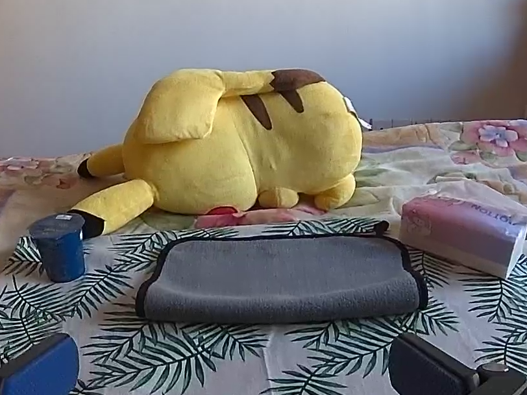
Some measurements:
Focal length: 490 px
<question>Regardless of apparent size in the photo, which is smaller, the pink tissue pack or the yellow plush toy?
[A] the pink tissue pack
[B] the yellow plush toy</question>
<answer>[A]</answer>
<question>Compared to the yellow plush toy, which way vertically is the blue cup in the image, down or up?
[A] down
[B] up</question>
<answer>[A]</answer>
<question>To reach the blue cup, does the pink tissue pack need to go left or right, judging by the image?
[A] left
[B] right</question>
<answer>[A]</answer>
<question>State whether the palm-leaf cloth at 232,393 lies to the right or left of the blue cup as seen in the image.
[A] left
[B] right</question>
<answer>[B]</answer>
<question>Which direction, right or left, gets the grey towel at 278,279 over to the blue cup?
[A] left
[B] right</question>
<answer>[A]</answer>
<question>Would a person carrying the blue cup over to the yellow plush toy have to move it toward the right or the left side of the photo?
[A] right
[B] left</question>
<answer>[A]</answer>
